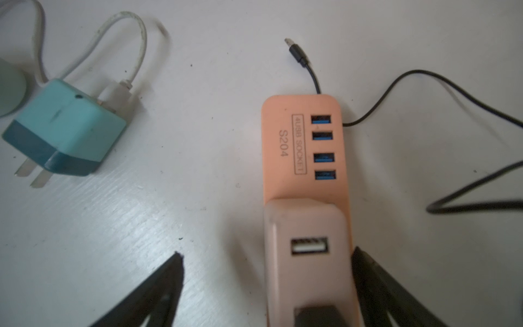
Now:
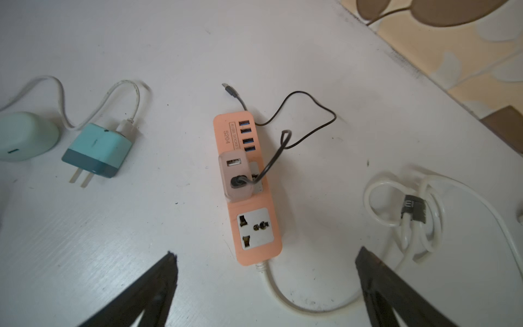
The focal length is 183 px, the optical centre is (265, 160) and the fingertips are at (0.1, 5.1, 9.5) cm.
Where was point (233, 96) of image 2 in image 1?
[301, 64]
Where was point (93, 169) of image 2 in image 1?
[47, 163]
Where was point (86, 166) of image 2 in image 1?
[38, 155]
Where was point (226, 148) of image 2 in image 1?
[281, 172]
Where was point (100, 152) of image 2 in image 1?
[63, 134]
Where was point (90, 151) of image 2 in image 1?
[45, 130]
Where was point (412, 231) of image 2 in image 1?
out of view
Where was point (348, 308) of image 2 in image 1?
out of view
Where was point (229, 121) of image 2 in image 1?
[293, 111]
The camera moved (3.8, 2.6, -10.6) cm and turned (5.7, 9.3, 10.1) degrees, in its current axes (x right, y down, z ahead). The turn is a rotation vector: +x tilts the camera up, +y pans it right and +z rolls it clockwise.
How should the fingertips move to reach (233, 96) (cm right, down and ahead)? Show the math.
Match in image 1: (301, 64)
Lens distortion: small
Corrected for the turn = (301, 64) rotated by (-5.7, -9.3, -10.1) degrees = (255, 85)
Shift in x = 255 - 233 = 22 px
Pixels from centre = 255 - 265 = -10 px
Depth = (focal length * move right - pixels from centre * move ahead) / shift = (183 * 3.8 - (-10) * (-10.6)) / 22 = (695.4 - 106) / 22 = 589.4 / 22 = 26.8 cm
Right of the camera: about -4.7 cm
Down from the camera: about -8.7 cm
Offset = (right, down, depth) - fingertips = (-4.7, -8.7, 26.8) - (0.1, 5.1, 9.5) = (-4.8, -13.8, 17.3) cm
Would closing now pinch that exact spot? no
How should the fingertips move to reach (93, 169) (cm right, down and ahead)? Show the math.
Match in image 1: (47, 163)
Lens distortion: small
Corrected for the turn = (47, 163) rotated by (-5.7, -9.3, -10.1) degrees = (-42, 237)
Shift in x = -42 - 93 = -135 px
Pixels from centre = -42 - 265 = -307 px
Depth = (focal length * move right - pixels from centre * move ahead) / shift = (183 * 3.8 - (-307) * (-10.6)) / (-135) = (695.4 - 3254.2) / (-135) = -2558.8 / (-135) = 19.0 cm
Right of the camera = (x - centre x) * depth / focal length = (93 - 265) * 19.0 / 183 = -17.9 cm
Down from the camera = (y - centre y) * depth / focal length = (169 - 160) * 19.0 / 183 = 0.9 cm
Offset = (right, down, depth) - fingertips = (-17.9, 0.9, 19.0) - (0.1, 5.1, 9.5) = (-18.0, -4.2, 9.5) cm
Would closing now pinch that exact spot? no
